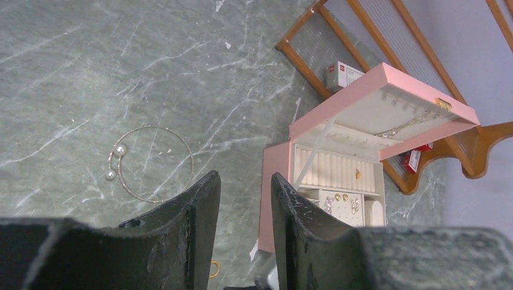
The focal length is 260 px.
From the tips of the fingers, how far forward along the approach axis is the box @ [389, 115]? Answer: 7.9 inches
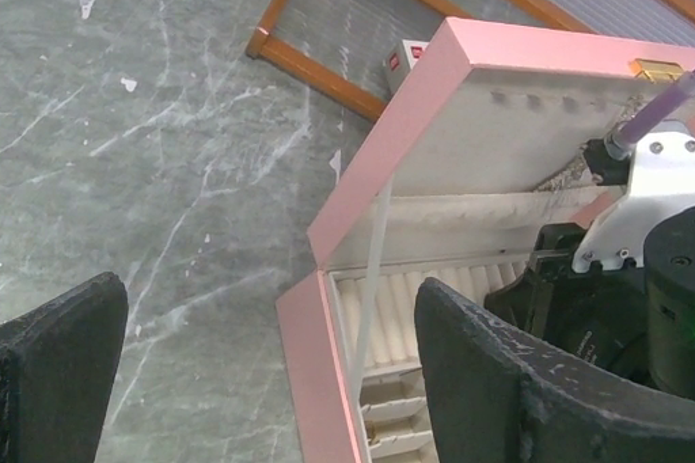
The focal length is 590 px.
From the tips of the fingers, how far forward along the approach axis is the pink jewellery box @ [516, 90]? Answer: 5.9 inches
